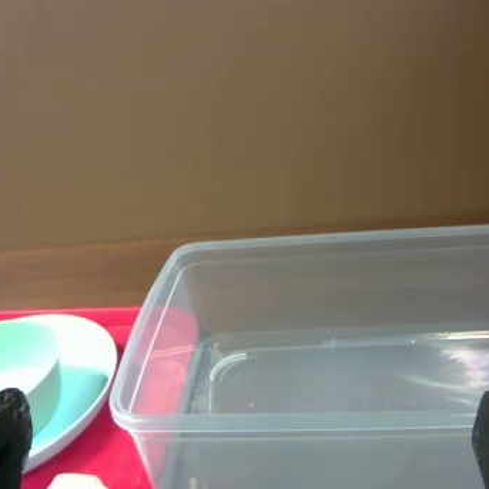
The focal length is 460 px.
**State whether the bowl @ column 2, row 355 appears left or right of the gripper.**
Left.

**Sideways adjustment for the plate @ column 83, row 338?**
148 mm left.

**The plate is how far from the camera?**
400 mm.

